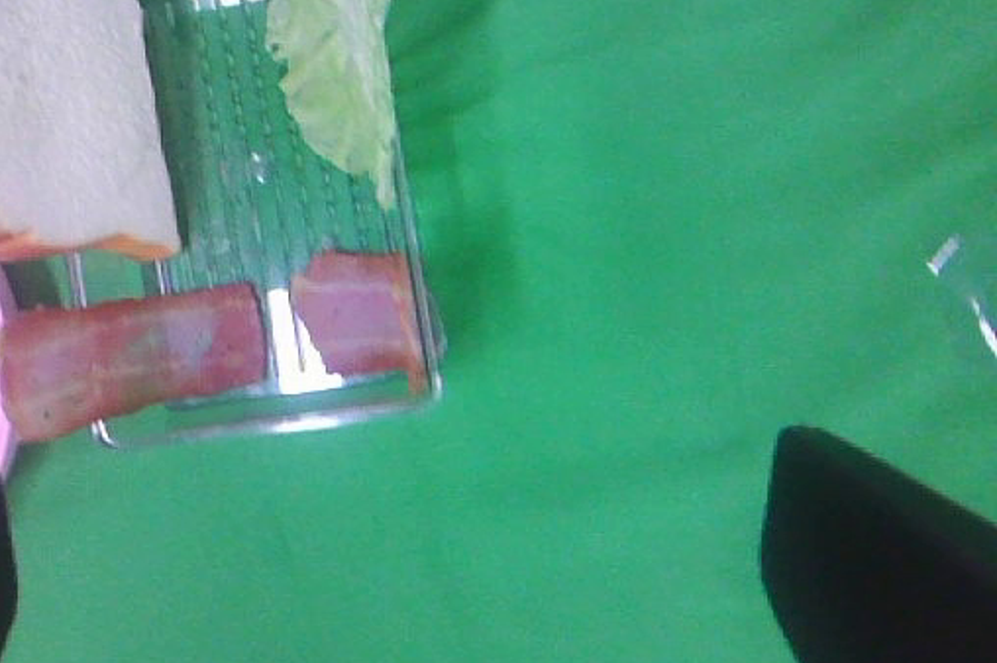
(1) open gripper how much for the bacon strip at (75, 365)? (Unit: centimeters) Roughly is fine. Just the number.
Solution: 4
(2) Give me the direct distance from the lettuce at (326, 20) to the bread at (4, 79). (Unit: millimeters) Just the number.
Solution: 120
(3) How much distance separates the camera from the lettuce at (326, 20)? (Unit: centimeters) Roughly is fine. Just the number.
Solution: 37
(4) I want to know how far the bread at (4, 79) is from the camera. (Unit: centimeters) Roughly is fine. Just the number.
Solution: 32
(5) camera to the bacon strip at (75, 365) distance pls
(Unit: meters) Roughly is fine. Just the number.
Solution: 0.35
